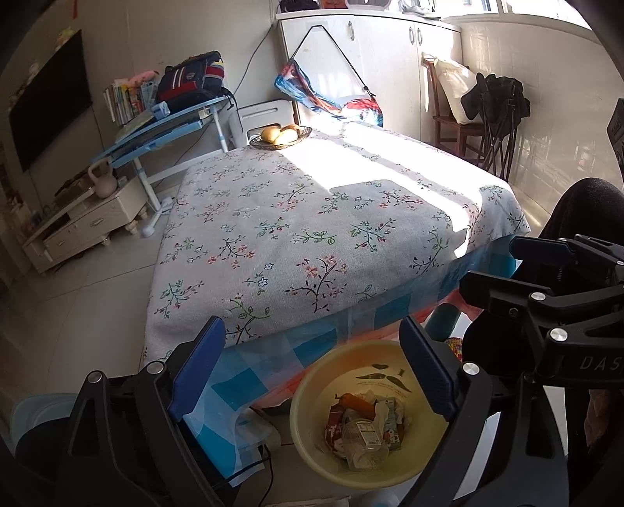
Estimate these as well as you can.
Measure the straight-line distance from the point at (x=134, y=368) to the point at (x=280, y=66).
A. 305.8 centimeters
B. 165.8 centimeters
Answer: B
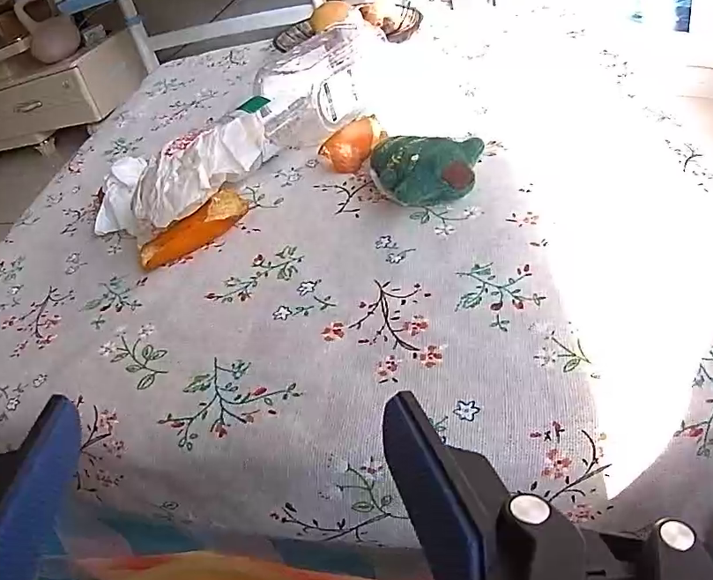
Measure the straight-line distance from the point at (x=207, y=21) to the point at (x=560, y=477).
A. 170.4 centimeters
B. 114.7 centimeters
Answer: A
